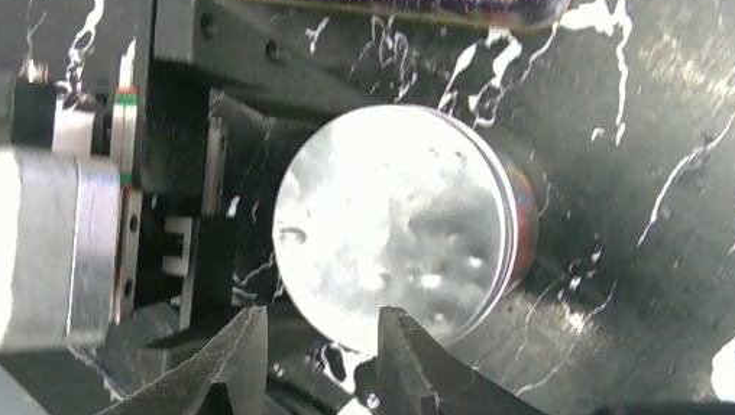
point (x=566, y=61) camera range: 25 cm
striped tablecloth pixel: no striped tablecloth in view
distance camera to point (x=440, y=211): 19 cm
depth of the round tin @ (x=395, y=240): 20 cm
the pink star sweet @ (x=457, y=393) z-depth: can't see any pink star sweet
